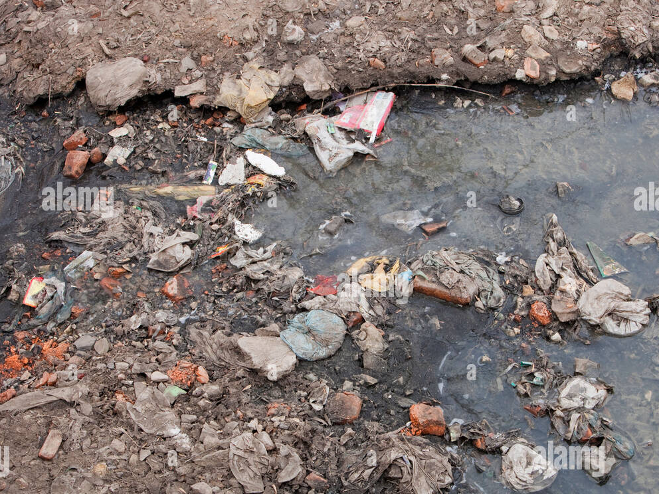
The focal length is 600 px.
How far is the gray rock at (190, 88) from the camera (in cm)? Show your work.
Edge pixels: (174, 95), (206, 84)
Actual size ≈ 34.7 cm
Size in the image = √((206 − 174)² + (95 − 84)²) = 34 px
Depth = focal length × actual size / size in the image = 600 × 34.7 / 34 = 612.4 cm
